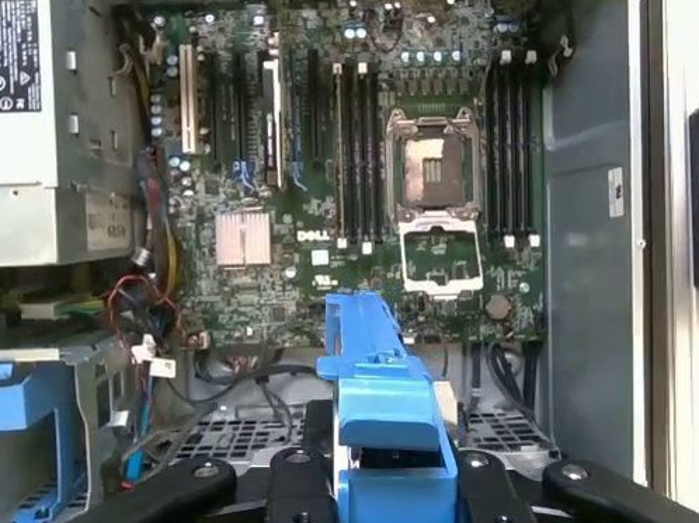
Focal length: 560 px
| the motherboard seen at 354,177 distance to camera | 0.456 meters |
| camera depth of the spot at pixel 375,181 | 0.457 meters |
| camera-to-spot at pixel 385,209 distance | 0.461 meters |
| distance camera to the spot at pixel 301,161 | 0.455 meters |
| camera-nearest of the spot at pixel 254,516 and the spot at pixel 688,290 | The spot at pixel 254,516 |
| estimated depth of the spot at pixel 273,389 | 0.477 meters |
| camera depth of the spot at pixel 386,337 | 0.181 meters |
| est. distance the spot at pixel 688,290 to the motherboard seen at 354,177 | 0.319 meters |
